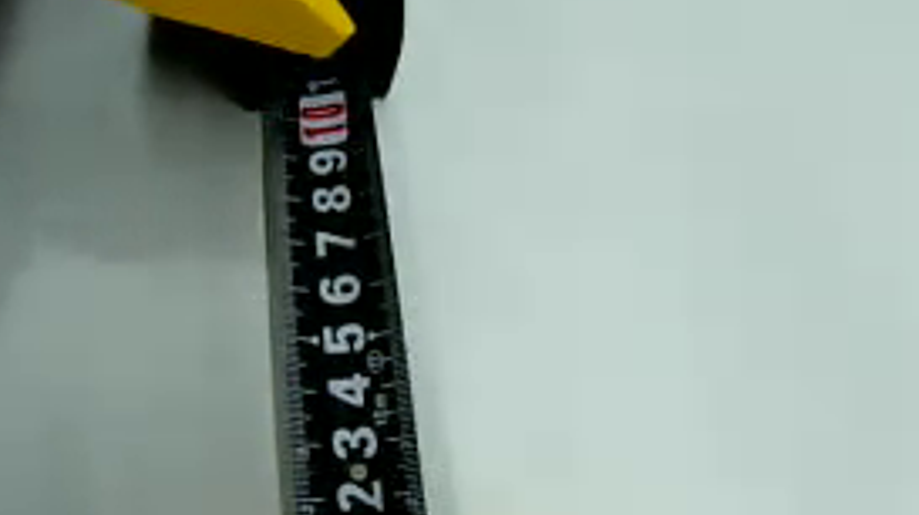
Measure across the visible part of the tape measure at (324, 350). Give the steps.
True size ≈ 2.2 cm
Edge pixels: (278, 356), (402, 342)
Apparent size = √((402 − 278)² + (356 − 342)²) = 125 px
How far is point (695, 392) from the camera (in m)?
0.136
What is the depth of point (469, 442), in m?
0.136
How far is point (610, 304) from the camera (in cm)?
14.6
